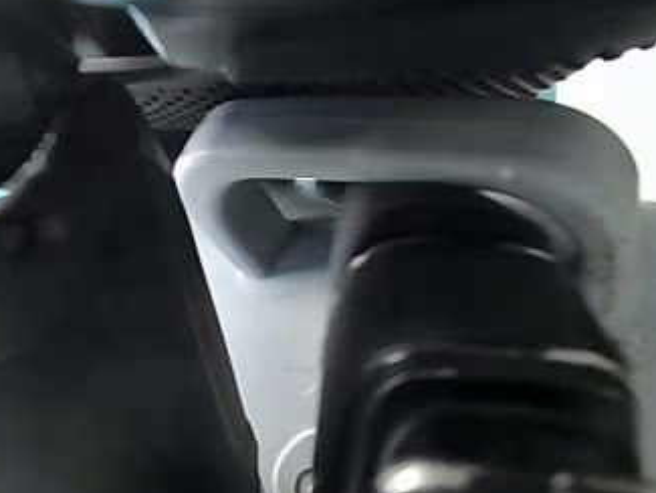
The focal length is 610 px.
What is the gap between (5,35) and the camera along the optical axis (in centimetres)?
5.3

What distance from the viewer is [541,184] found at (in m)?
0.065

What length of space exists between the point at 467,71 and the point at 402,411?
0.113 ft

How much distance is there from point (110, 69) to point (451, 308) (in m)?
0.045

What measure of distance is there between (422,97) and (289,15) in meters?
0.023

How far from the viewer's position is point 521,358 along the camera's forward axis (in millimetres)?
50

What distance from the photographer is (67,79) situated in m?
0.056

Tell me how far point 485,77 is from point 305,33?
0.023 m

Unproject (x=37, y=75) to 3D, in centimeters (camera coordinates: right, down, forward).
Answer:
(-2.6, -1.5, 5.5)

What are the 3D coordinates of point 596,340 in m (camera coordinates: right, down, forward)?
(0.024, 0.008, 0.054)

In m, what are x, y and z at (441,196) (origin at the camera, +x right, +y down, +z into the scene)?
(0.012, -0.005, 0.066)

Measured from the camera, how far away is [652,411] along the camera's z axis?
8.9cm

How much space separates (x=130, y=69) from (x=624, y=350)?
0.265 ft

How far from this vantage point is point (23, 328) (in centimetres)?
5.1

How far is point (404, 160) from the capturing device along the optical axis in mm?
67

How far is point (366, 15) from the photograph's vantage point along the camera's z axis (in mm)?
54

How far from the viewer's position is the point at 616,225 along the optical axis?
0.220 ft
